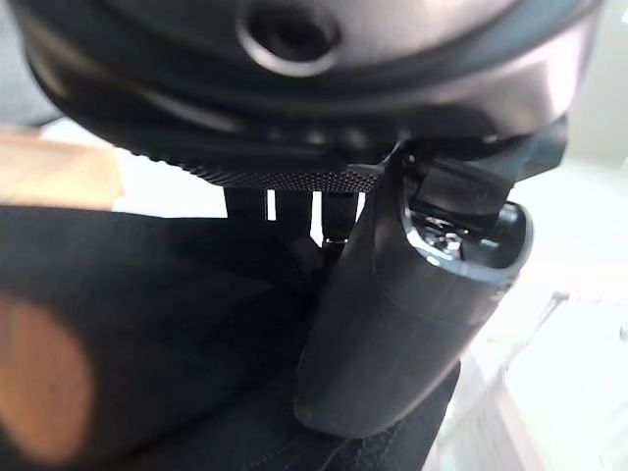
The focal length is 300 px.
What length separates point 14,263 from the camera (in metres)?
0.109

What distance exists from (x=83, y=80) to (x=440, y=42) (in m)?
0.059

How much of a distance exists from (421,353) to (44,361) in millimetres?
118

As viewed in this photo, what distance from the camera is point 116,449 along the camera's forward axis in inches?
3.38

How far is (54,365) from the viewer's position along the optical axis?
9.5 centimetres

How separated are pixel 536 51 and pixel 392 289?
0.154ft

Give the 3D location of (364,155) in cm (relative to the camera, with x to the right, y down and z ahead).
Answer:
(0.8, -2.1, 6.8)

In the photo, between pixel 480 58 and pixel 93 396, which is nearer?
pixel 480 58

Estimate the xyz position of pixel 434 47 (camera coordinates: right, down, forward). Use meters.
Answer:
(0.015, -0.029, 0.043)

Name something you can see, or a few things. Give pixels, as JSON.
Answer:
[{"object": "dark cloth", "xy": [147, 334]}]

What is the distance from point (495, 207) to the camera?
6.3 cm

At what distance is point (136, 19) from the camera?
0.044 metres

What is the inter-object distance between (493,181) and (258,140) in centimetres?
4.8

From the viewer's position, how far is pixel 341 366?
78mm

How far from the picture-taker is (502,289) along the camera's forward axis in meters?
0.061

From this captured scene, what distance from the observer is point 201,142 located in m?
0.062

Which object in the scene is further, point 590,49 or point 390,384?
point 390,384

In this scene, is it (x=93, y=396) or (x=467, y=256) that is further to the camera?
(x=93, y=396)
